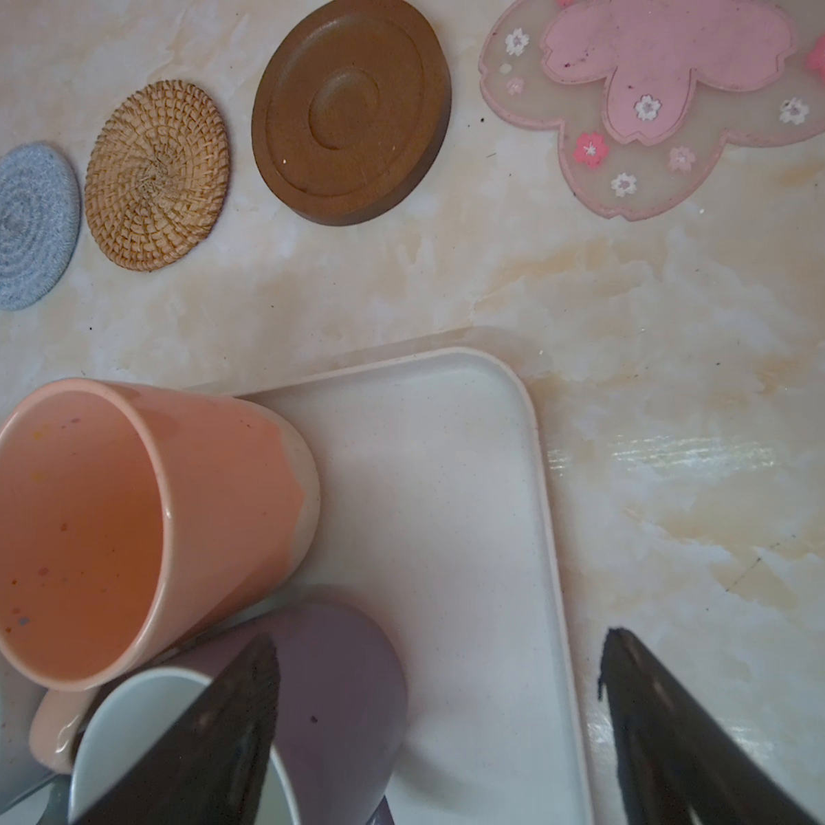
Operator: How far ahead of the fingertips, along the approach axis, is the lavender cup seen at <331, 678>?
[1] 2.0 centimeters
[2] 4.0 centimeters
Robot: [2]
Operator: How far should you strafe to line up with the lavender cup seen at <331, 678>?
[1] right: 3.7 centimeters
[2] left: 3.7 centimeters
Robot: [2]
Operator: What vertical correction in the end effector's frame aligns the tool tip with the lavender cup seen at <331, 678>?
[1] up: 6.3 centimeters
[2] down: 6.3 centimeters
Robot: [2]
